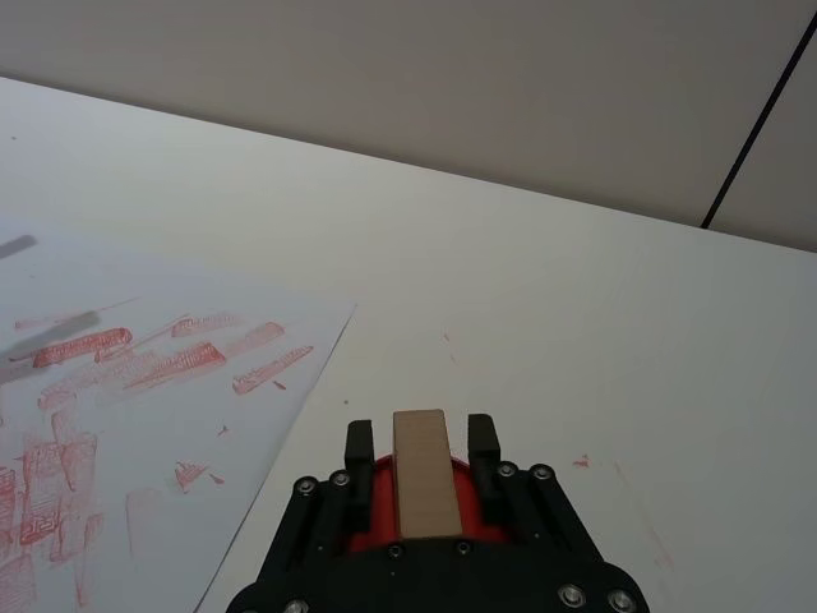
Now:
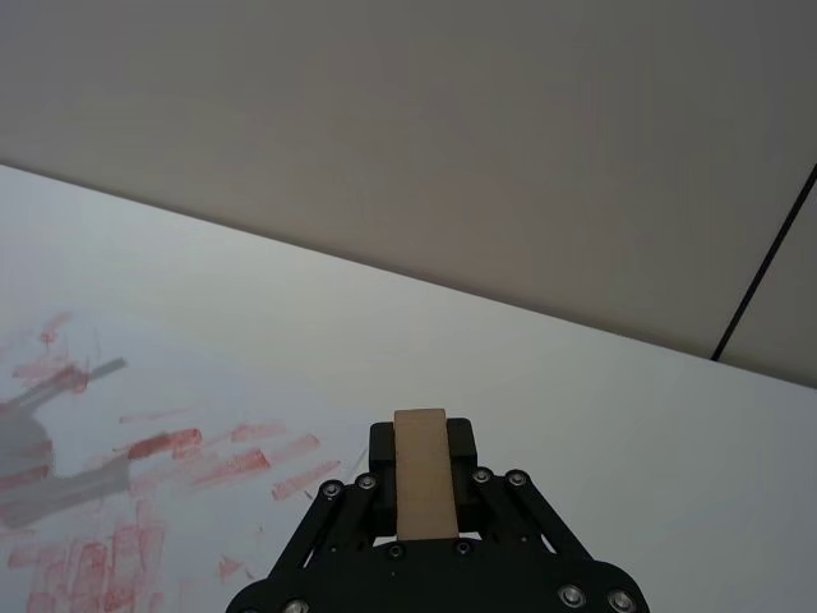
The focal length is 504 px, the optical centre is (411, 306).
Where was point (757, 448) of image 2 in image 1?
[763, 300]
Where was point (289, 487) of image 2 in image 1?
[253, 379]
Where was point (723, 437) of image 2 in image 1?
[728, 292]
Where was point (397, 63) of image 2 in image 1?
out of view
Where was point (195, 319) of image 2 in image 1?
[110, 209]
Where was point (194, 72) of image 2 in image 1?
out of view
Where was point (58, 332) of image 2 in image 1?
out of view
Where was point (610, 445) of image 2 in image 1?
[616, 307]
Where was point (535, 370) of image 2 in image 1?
[523, 241]
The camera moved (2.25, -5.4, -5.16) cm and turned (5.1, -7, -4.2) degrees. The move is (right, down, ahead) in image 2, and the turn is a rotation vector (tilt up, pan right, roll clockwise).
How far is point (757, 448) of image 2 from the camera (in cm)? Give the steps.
Same point in image 1: (763, 300)
Lens distortion: small
Without the rotation = (763, 300) rotated by (-5.1, 7, 4.2) degrees = (864, 378)
Shift in x = 864 - 757 = 107 px
Pixels from centre = 864 - 411 = 453 px
Depth = (focal length * move right - pixels from centre * move ahead) / shift = (504 * 2.25 - 453 * (-5.16)) / 107 = (1134 - (-2337.48)) / 107 = 3471.48 / 107 = 32.4 cm
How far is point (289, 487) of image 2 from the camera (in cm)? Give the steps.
Same point in image 1: (253, 379)
Lens distortion: small
Without the rotation = (253, 379) rotated by (-5.1, 7, 4.2) degrees = (310, 413)
Shift in y = 413 - 487 = -74 px
Pixels from centre = 413 - 306 = 107 px
Depth = (focal length * move down - pixels from centre * move ahead) / shift = (504 * (-5.4) - 107 * (-5.16)) / (-74) = (-2721.6 - (-552.12)) / (-74) = -2169.48 / (-74) = 29.3 cm
